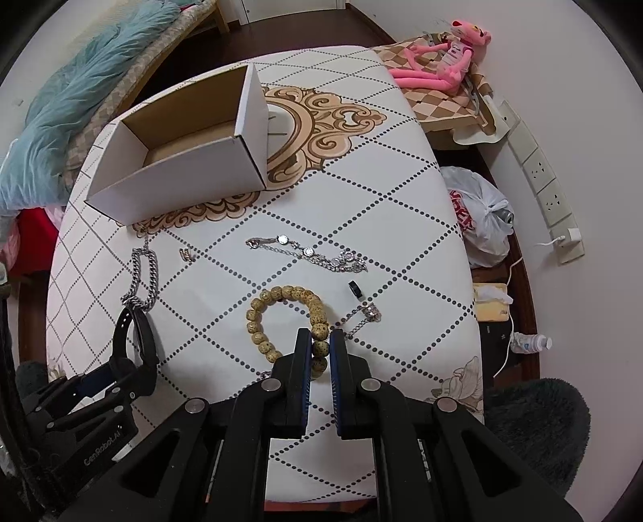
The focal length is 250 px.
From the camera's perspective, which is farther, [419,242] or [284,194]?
[284,194]

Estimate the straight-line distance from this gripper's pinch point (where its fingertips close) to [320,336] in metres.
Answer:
0.004

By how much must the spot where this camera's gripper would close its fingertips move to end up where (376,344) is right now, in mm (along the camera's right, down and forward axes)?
(39, 14, 38)

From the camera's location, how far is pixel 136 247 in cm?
20.8

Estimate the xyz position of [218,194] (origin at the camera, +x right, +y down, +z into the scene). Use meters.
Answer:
(-0.090, -0.070, 0.200)

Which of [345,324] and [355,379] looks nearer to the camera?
[355,379]

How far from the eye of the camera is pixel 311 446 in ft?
0.497

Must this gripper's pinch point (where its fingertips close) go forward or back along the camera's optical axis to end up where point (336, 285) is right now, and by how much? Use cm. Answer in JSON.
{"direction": "forward", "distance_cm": 5.1}

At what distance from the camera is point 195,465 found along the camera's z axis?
0.042 meters

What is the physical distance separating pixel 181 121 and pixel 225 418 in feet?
0.992

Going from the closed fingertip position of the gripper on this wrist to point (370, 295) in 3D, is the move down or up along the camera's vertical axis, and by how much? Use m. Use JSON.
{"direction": "up", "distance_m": 0.020}

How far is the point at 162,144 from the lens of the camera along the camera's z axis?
0.240m

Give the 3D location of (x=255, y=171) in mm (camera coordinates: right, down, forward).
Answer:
(-51, -80, 180)

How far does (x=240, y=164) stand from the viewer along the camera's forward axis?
0.166 meters

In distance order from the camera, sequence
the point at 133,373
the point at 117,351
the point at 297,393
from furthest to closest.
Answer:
the point at 117,351 → the point at 133,373 → the point at 297,393

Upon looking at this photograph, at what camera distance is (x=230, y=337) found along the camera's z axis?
0.582ft

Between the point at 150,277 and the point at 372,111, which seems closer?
the point at 150,277

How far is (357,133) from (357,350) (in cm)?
19.9

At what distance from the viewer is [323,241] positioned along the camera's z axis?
0.623 ft

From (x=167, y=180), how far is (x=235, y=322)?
129mm

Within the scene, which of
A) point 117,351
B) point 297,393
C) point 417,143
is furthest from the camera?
point 417,143

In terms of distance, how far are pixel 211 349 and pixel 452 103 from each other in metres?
0.761

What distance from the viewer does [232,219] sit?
0.203 metres

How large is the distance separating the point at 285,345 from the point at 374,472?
12.5 cm

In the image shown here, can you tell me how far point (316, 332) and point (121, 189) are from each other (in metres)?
0.201

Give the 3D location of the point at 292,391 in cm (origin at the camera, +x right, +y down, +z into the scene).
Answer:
(-0.9, 3.9, 7.4)

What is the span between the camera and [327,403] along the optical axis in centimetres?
16.0
